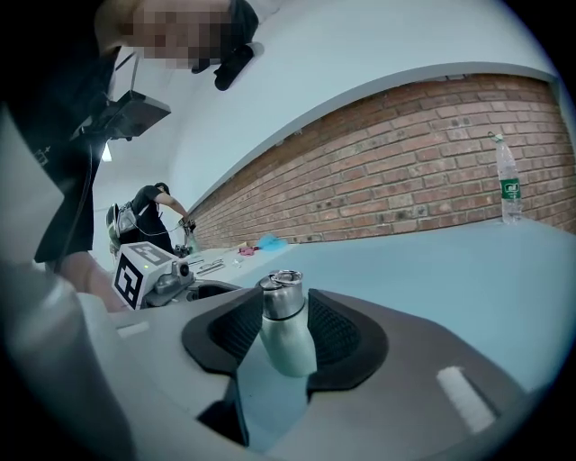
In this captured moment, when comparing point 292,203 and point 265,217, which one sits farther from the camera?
point 265,217

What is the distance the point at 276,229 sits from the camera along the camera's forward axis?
0.951 m

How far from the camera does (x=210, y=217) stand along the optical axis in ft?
5.348

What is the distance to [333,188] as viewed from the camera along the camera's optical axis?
657 mm

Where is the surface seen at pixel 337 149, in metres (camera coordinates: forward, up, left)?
(0.593, 0.396, -0.257)

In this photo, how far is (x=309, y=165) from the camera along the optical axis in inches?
27.78

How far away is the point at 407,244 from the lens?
40.1 cm

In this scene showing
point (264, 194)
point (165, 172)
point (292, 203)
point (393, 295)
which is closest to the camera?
point (393, 295)

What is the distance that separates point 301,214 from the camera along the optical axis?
0.807 m

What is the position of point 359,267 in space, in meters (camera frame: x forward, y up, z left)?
(0.383, -0.120, -0.228)

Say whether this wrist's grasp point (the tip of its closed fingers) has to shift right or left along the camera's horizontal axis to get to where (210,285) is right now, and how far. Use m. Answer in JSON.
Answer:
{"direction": "left", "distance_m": 0.110}

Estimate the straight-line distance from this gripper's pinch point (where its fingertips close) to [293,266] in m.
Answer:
0.443

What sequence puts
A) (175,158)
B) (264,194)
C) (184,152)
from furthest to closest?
1. (175,158)
2. (184,152)
3. (264,194)

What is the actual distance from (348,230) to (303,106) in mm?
646

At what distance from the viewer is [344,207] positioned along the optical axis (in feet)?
2.111

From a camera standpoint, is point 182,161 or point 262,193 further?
point 182,161

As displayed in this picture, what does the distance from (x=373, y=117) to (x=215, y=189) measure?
1.446 m

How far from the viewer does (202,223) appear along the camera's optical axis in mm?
1878

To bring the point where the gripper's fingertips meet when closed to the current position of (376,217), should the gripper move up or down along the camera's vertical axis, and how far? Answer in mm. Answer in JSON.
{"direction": "up", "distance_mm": 107}

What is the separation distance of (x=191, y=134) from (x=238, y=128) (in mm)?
1218

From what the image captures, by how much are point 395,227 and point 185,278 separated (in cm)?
72.9

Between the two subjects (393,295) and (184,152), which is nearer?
(393,295)

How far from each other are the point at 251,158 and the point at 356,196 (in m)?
0.727

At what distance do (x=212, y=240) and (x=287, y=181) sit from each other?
4.700ft

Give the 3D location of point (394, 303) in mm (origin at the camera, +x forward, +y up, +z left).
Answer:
(201, -144, -209)

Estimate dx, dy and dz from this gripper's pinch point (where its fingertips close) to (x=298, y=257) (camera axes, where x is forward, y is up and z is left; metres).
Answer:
(0.517, -0.077, -0.065)

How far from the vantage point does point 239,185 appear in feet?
3.631
